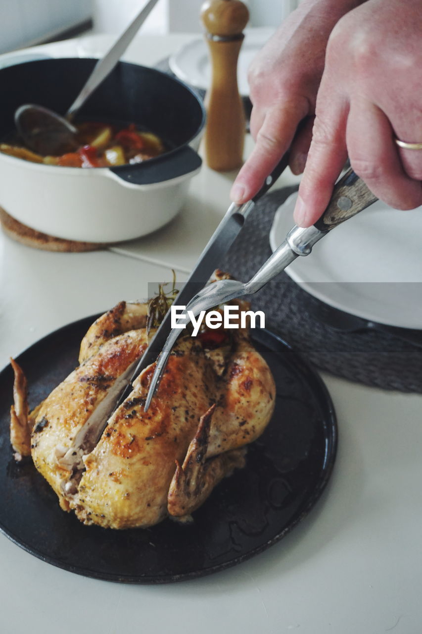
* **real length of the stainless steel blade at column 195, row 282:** 21.8 cm
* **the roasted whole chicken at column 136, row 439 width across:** 16.9 cm
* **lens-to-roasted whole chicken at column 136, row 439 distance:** 65.2 cm
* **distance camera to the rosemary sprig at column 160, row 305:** 75.2 cm
